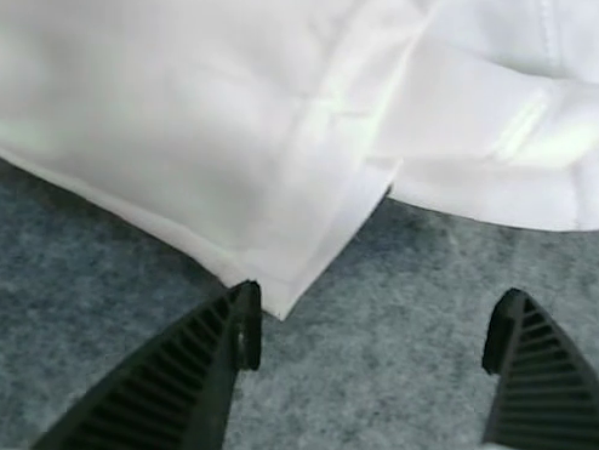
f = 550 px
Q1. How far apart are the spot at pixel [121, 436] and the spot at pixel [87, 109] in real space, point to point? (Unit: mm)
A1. Approximately 91 millimeters.

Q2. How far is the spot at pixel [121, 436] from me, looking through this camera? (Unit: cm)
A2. Approximately 8.5 centimeters.

